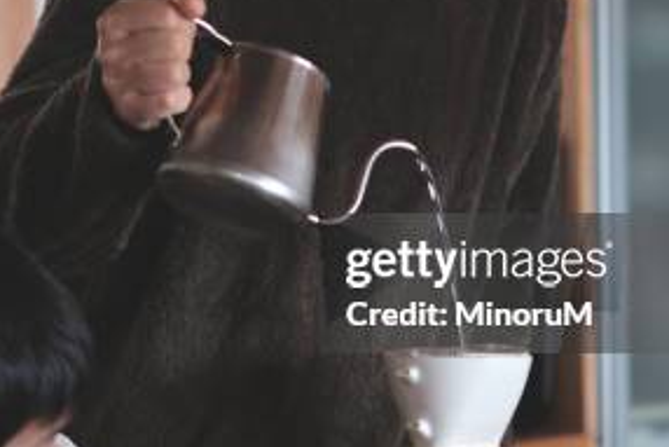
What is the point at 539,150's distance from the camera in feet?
5.19

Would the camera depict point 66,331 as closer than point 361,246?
Yes

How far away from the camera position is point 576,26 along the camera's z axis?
3.35 meters

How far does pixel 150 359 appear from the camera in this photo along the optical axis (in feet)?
4.43

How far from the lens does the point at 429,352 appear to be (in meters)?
1.02

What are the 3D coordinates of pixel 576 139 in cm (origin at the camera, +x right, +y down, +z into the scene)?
(48, -17, 335)

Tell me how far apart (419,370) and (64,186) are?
1.09 ft

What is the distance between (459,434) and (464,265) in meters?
0.54

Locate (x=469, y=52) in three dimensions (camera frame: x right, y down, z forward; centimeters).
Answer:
(12, -16, 152)

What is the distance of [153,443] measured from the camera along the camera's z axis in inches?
54.3

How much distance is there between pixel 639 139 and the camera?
3.71m

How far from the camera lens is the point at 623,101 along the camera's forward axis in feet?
11.4

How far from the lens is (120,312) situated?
4.51ft

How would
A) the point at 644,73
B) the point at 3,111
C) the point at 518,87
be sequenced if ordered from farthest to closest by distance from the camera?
the point at 644,73
the point at 518,87
the point at 3,111

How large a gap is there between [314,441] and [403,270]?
0.55 ft

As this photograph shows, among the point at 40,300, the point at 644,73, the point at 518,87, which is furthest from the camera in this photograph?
the point at 644,73

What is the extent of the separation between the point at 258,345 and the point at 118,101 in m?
0.36

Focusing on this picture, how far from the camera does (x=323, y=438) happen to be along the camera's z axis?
1411 mm

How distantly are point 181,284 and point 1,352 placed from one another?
1.11ft

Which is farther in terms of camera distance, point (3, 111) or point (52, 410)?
point (3, 111)

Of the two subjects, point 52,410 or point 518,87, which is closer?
point 52,410

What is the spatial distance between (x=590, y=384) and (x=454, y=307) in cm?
188

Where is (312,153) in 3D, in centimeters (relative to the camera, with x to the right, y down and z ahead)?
(-1, -4, 102)
